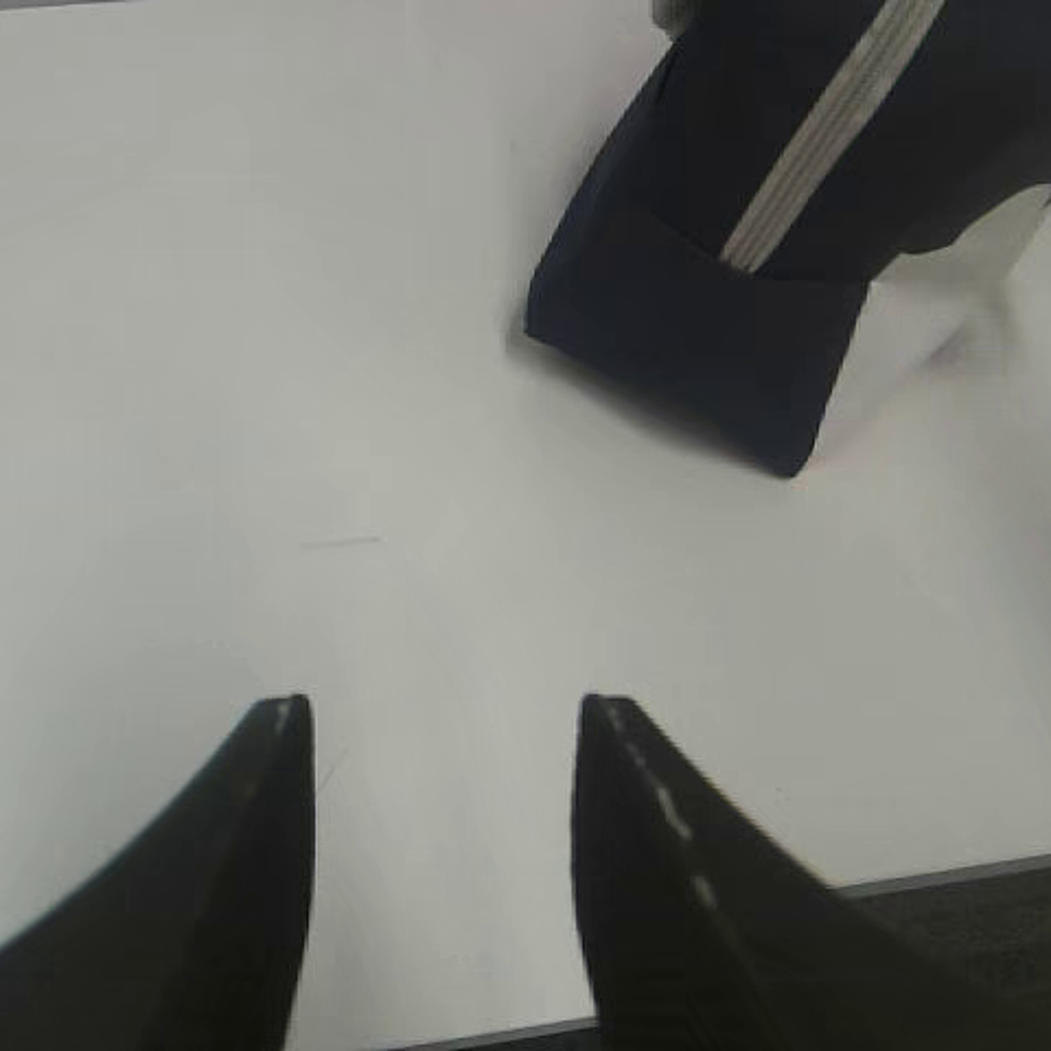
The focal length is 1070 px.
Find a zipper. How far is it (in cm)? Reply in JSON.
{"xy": [752, 231], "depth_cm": 35.2}
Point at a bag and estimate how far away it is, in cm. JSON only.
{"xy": [830, 169], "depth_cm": 33.2}
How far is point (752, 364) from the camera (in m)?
0.396
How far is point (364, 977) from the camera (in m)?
0.328
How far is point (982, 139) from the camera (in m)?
0.324
